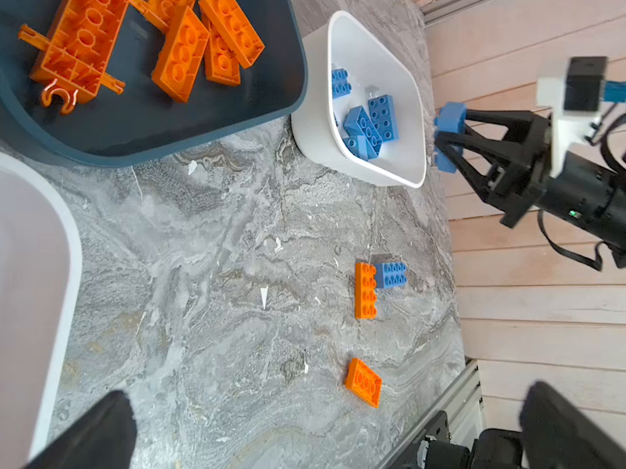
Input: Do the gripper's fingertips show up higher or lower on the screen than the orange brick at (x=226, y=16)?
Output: lower
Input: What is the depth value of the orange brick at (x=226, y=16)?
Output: approximately 34.5 centimeters
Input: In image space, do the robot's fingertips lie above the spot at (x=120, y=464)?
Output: yes
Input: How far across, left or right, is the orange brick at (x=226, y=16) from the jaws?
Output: left by 8.2 centimeters
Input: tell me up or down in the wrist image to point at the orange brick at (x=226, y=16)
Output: up
